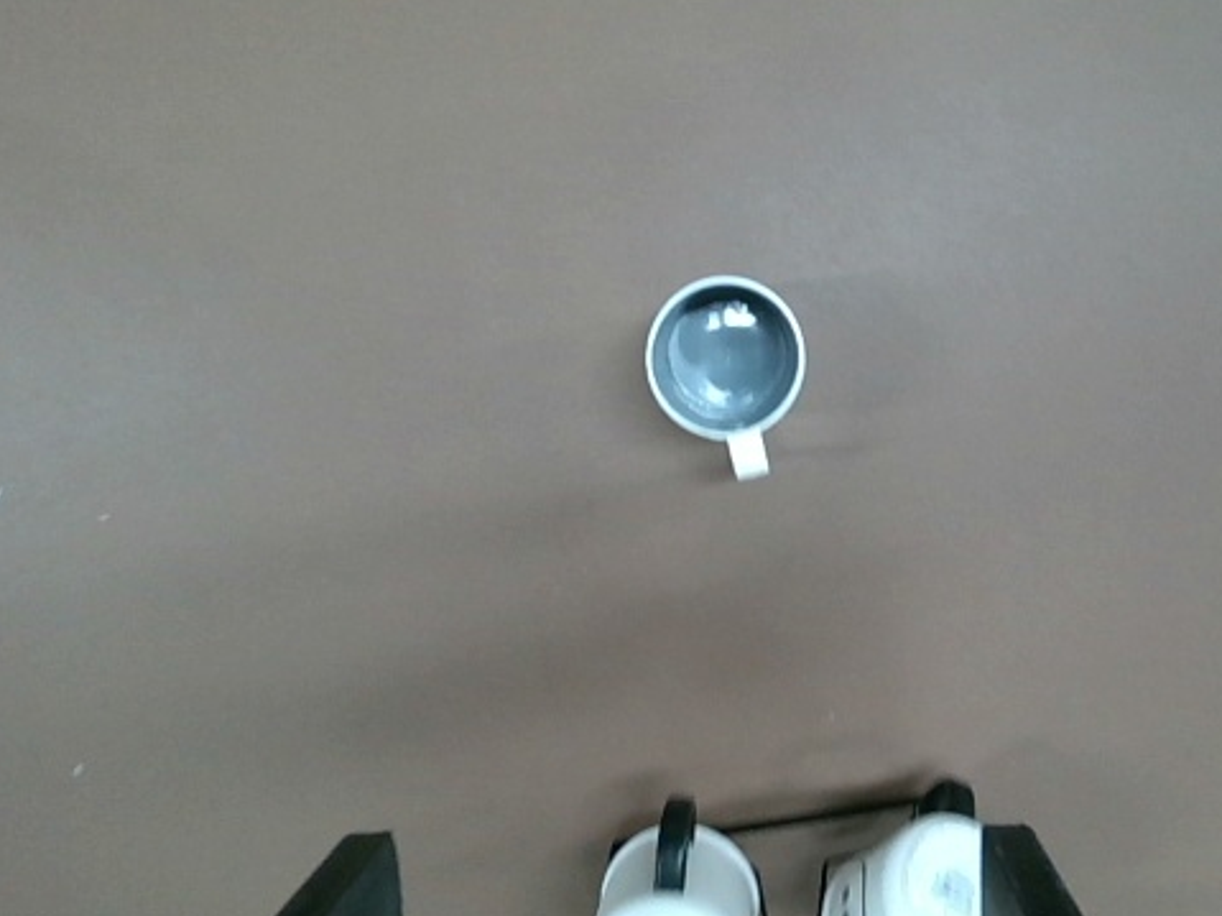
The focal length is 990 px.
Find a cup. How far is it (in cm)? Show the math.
Location: (725, 340)
Opposite edges: (648, 341), (793, 398)
Apparent span = √((793 - 648)² + (398 - 341)²) = 156 px
Physical span ≈ 8.7 cm
Distance = focal length · physical span / apparent span = 990 · 8.7 / 156 = 55.2 cm
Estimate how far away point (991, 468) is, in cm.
61.6
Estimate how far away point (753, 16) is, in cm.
57.4
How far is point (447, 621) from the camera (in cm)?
63.3
